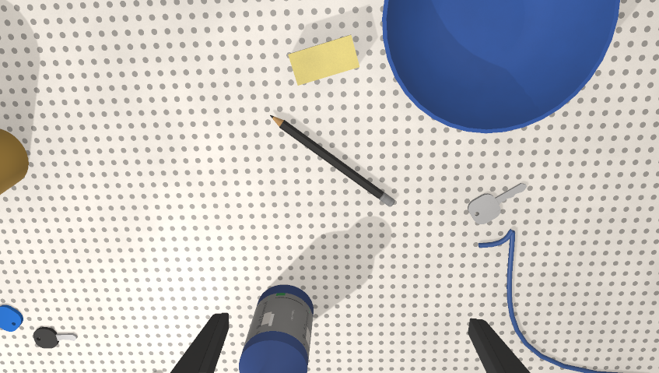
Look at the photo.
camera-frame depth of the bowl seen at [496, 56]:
0.360 meters
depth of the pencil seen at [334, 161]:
0.388 meters
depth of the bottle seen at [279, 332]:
0.369 meters
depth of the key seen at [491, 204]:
0.402 meters
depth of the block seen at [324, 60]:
0.347 meters
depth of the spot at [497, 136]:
0.385 meters
